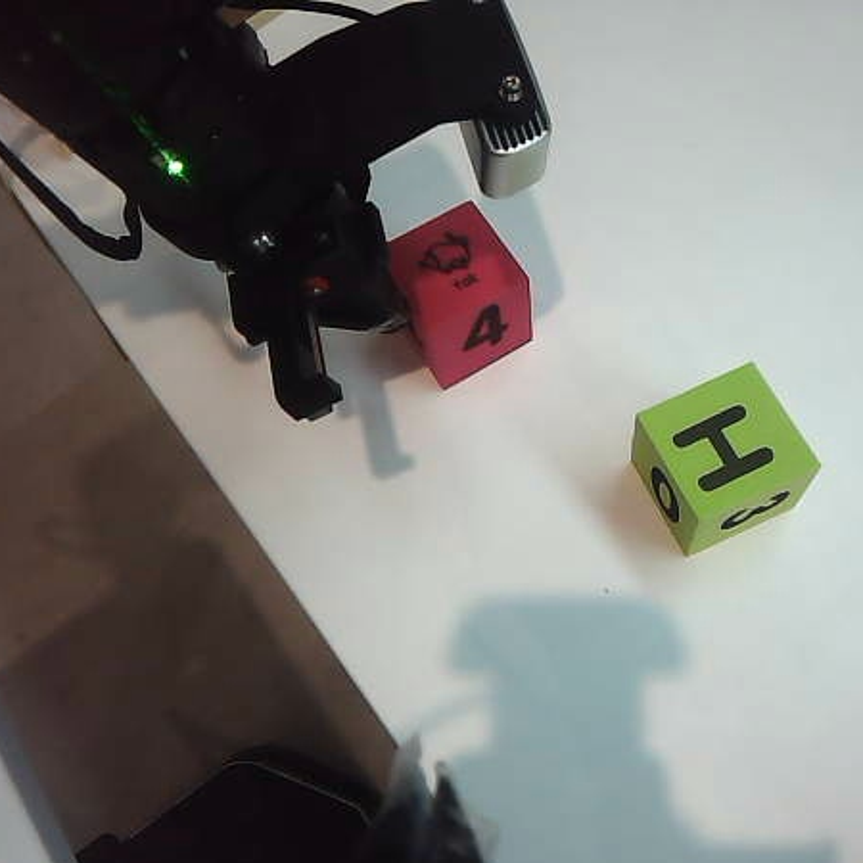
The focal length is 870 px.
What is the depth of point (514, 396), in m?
0.403
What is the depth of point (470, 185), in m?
0.451
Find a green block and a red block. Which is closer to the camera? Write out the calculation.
Green block: at (722, 459), depth ≈ 33.1 cm
Red block: at (463, 282), depth ≈ 36.7 cm
Compare the depths: 33.1 < 36.7
Answer: green block
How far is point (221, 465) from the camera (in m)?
0.405
